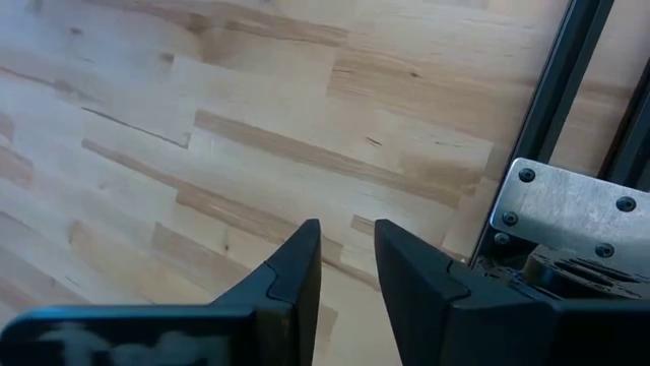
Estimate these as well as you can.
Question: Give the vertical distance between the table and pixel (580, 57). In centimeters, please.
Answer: 1.6 cm.

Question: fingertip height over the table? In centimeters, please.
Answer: 16.7 cm.

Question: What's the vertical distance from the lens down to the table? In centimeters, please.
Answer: 27.2 cm.

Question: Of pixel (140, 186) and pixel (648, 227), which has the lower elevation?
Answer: Pixel (140, 186).

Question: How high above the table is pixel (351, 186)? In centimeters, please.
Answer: 0.0 cm.

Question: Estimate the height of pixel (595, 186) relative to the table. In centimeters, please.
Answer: 2.8 cm.

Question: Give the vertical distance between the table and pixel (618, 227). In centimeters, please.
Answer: 2.8 cm.

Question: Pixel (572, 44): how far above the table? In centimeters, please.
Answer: 1.6 cm.

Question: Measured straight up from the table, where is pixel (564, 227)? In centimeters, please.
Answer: 2.7 cm.

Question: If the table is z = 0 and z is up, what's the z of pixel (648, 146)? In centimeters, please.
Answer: 1.7 cm.

